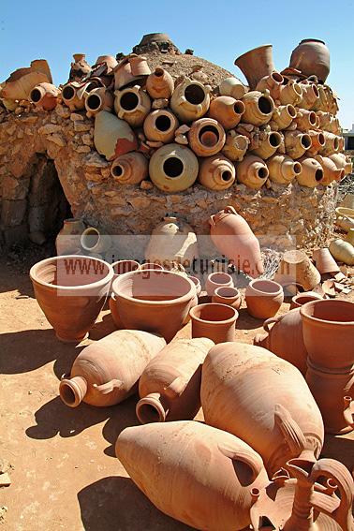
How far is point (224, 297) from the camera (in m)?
4.574
